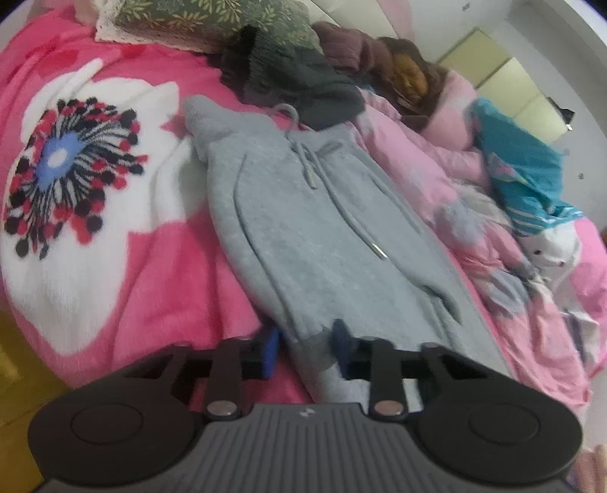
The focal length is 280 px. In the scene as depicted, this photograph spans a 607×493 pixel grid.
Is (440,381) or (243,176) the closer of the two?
(440,381)

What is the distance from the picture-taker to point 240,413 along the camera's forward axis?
6.1 cm

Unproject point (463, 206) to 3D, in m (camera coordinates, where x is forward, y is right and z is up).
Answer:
(0.595, 0.372, 0.129)

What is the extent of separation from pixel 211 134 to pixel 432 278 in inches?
11.27

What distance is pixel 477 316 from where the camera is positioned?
1.533 feet

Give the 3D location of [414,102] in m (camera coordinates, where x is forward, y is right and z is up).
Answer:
(0.747, 0.338, 0.497)

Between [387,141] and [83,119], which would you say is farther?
[387,141]

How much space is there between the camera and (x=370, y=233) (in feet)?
0.987

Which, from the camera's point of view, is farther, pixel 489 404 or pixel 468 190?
pixel 468 190

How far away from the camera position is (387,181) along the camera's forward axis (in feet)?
1.549

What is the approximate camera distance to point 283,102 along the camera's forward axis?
390 millimetres

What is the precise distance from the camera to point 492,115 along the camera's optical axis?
1.985 feet

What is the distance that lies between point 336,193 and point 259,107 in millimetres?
183

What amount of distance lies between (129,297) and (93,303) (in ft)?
0.063

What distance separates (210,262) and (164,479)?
12.6 centimetres

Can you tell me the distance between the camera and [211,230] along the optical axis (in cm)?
16.5

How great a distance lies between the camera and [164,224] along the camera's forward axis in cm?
14.7

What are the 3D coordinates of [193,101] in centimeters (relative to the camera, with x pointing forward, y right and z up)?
(18.6, -8.9, 12.6)

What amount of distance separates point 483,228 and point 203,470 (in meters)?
0.769

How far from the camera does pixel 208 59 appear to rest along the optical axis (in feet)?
1.071

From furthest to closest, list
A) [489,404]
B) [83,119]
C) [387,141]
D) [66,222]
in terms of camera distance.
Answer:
1. [387,141]
2. [83,119]
3. [66,222]
4. [489,404]

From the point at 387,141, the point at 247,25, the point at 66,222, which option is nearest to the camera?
the point at 66,222

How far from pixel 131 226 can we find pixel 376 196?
1.091 feet
